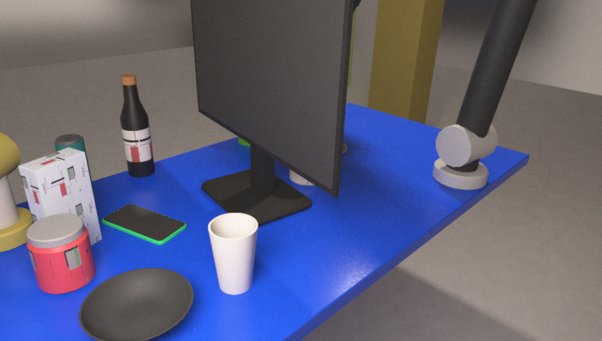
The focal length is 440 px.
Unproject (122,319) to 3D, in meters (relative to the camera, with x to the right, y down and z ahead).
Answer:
(-0.252, 0.211, 0.625)

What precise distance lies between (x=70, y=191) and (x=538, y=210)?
2.216m

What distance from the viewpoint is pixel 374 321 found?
153.0 centimetres

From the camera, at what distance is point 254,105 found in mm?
865

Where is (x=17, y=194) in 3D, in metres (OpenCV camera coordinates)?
(-1.435, 0.120, 2.245)

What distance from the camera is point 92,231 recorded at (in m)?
0.780

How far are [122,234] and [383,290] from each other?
1123 mm

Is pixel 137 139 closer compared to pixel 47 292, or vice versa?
pixel 47 292

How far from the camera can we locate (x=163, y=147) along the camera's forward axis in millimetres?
2841

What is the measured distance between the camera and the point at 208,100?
1.033m

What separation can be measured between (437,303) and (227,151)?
0.984 metres

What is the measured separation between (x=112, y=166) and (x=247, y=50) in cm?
199.9

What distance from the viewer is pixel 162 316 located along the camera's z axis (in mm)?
632

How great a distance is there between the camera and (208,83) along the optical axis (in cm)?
101.2

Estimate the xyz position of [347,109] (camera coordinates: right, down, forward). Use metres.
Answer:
(0.161, -0.214, 1.546)

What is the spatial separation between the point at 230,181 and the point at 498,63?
2.035ft

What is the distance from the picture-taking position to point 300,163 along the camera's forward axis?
30.81 inches

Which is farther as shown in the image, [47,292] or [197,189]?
[197,189]

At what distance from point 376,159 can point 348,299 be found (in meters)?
0.530

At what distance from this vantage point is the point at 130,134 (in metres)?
0.982
